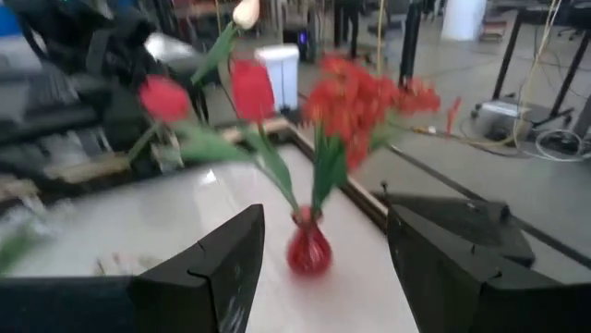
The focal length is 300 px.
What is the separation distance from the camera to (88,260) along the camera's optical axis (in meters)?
0.485

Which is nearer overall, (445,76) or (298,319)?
(298,319)

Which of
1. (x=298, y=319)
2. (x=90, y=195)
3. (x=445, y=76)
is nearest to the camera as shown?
(x=298, y=319)

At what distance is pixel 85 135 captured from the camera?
3.064 feet

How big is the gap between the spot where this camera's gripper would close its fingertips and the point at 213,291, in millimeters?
57

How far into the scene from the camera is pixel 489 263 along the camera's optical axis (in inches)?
2.56

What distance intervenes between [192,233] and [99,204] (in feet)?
0.798

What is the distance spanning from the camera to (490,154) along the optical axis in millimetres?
2326

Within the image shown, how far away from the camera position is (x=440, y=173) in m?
2.112

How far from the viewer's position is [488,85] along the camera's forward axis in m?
3.490

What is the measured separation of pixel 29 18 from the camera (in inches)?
14.51

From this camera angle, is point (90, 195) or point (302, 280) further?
point (90, 195)

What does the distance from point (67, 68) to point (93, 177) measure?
1.056 ft

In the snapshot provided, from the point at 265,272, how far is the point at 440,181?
6.156 ft

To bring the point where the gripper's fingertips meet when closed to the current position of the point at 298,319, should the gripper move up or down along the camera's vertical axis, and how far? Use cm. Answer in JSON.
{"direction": "down", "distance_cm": 17.8}

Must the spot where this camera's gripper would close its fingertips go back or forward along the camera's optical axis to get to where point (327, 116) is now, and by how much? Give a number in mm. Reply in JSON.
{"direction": "forward", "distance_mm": 183}

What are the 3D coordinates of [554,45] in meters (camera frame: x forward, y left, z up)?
(2.463, -2.125, 1.017)

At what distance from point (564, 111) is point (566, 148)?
39.1cm

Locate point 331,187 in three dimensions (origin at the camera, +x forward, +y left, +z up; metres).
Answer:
(0.366, -0.039, -0.024)

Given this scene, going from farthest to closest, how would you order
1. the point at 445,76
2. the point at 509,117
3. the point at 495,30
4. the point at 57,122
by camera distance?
the point at 495,30, the point at 445,76, the point at 509,117, the point at 57,122

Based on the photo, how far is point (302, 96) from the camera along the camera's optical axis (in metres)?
3.414

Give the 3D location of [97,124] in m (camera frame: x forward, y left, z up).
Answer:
(0.939, 0.643, 0.138)

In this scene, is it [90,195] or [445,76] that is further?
[445,76]

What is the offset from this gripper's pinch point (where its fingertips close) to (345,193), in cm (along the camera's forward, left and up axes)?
(49.7, -8.3, -3.4)

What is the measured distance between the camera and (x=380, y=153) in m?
2.380

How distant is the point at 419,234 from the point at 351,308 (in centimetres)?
35.6

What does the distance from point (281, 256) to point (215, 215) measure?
170 millimetres
